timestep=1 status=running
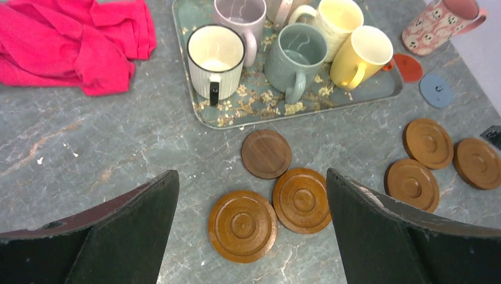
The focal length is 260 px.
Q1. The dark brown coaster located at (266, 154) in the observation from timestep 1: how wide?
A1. approximately 3.6 in

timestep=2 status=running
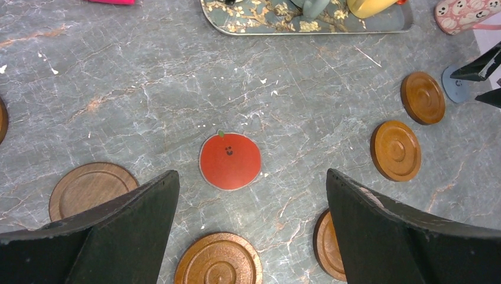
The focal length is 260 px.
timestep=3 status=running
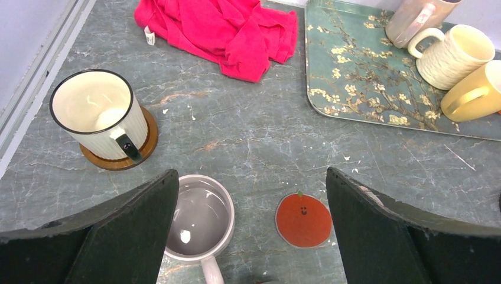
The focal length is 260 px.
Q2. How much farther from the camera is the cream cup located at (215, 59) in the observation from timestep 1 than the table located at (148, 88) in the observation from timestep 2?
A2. 4.0 in

